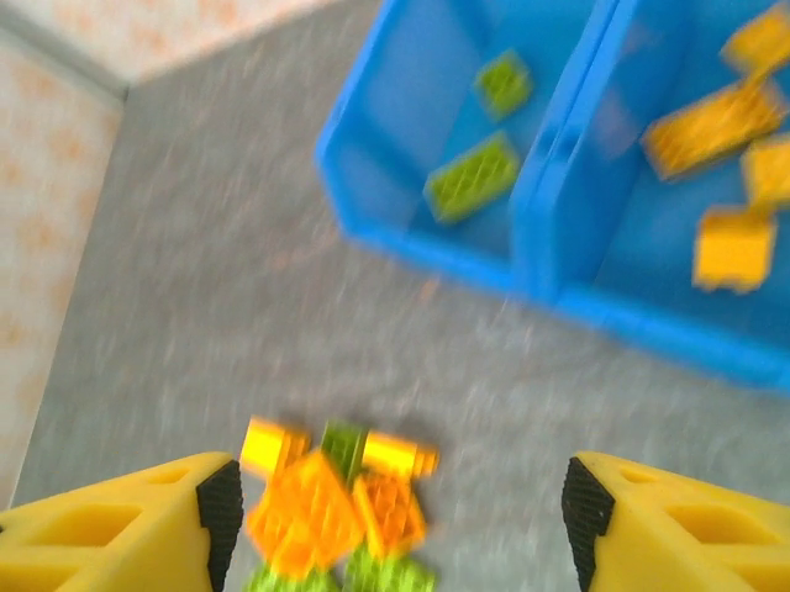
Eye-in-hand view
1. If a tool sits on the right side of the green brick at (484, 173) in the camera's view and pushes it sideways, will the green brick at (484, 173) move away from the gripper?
No.
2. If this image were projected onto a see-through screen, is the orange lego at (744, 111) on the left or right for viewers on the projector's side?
Right.
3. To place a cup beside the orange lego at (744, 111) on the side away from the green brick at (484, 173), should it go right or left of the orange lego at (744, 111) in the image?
Right.
